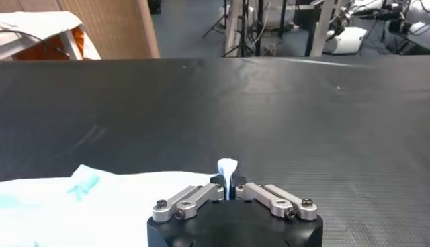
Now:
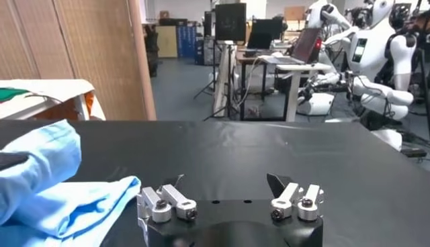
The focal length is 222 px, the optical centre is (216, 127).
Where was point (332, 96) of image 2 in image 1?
[364, 31]
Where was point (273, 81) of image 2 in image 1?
[293, 15]
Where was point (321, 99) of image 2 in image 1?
[352, 33]
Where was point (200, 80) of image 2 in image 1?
[209, 16]
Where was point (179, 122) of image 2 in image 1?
[182, 60]
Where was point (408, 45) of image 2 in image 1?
out of view
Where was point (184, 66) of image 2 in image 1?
[191, 0]
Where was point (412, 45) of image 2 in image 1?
out of view
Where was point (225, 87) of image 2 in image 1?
[238, 22]
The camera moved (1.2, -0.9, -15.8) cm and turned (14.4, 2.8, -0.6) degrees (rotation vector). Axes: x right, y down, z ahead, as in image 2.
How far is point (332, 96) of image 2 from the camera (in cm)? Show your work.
Match in image 1: (364, 31)
Lens distortion: small
Without the rotation = (364, 31) rotated by (-14.4, -2.8, 0.6) degrees = (340, 95)
Parallax in x = 340 − 332 = 8 px, too small to triangulate
Depth by eye ≈ 273.2 cm
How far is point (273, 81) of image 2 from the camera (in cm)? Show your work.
Match in image 1: (293, 15)
Lens distortion: small
Without the rotation = (293, 15) rotated by (-14.4, -2.8, 0.6) degrees = (276, 80)
Parallax in x = 276 − 273 = 3 px, too small to triangulate
Depth by eye ≈ 396.4 cm
